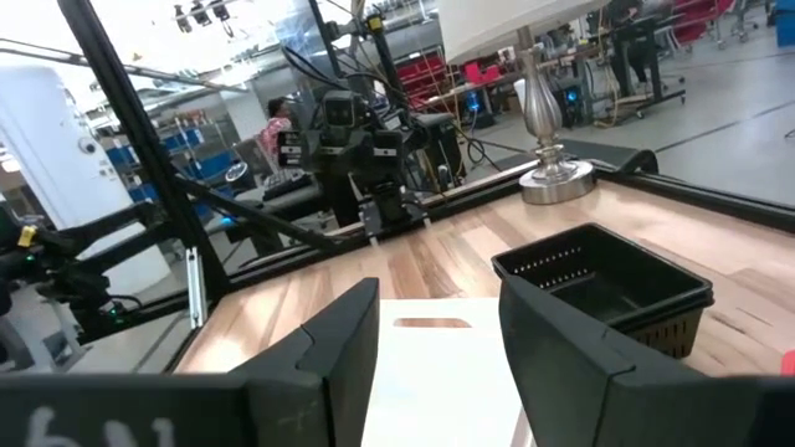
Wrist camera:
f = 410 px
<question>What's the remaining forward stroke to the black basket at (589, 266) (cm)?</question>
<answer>About 27.4 cm, forward only.</answer>
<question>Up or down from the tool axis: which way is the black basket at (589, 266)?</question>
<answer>Go down.</answer>
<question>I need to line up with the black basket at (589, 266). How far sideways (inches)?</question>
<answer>7.2 in right.</answer>
